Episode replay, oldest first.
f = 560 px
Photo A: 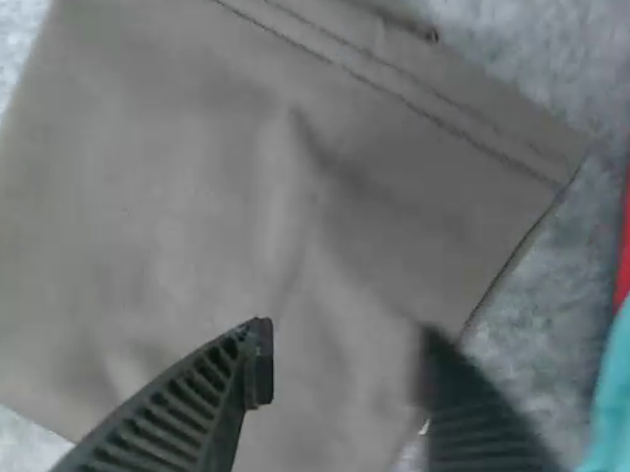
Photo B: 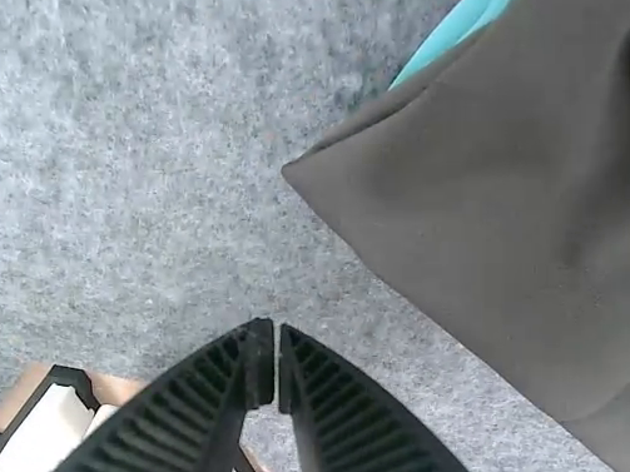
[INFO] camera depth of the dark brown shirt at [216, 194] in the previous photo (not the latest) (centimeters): 19
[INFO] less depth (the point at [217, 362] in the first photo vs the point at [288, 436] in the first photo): point at [217, 362] in the first photo
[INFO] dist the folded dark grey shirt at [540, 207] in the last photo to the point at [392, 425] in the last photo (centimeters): 8
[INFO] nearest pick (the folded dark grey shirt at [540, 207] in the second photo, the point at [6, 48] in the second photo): folded dark grey shirt at [540, 207] in the second photo
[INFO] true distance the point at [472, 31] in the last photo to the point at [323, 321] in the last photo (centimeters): 13
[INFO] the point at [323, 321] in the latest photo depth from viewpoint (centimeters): 23
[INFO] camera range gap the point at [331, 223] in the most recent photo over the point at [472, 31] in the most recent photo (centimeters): 3
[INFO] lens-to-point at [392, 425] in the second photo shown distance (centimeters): 10
